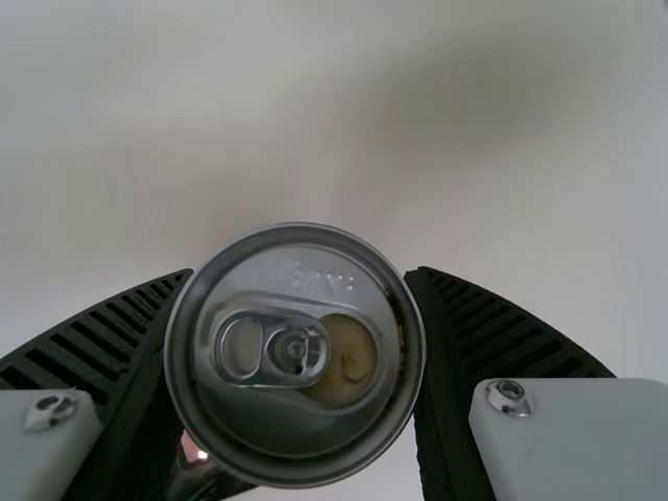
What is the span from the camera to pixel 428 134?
267mm

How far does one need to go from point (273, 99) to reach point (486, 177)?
148mm

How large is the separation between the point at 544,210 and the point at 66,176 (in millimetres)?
301

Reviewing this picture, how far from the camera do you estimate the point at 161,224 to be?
0.243 m

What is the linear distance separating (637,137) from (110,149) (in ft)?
1.150

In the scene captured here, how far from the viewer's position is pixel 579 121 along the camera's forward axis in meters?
0.280

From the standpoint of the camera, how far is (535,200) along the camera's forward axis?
0.270 meters

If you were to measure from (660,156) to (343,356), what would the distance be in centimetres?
30.9

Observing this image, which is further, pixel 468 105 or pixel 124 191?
pixel 468 105

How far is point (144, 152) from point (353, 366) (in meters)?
0.213

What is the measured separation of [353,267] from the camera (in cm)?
9.7

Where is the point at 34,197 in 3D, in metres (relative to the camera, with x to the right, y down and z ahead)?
(-0.176, -0.027, 0.237)

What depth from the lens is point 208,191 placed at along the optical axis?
0.248 metres

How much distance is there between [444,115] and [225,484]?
26.5 cm

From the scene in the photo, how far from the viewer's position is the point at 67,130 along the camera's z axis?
9.56 inches

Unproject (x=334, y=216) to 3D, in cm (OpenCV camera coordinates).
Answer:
(0.0, -1.7, 25.4)

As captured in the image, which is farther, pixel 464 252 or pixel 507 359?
pixel 464 252

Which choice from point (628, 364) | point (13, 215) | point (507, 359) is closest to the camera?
point (507, 359)

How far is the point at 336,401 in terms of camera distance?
0.089 m

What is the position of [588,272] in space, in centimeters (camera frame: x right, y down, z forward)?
(16.8, 1.9, 26.7)

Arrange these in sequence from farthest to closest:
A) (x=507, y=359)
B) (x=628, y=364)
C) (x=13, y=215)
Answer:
(x=628, y=364) → (x=13, y=215) → (x=507, y=359)

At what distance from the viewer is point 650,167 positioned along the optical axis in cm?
28.1

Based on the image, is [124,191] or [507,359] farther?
[124,191]
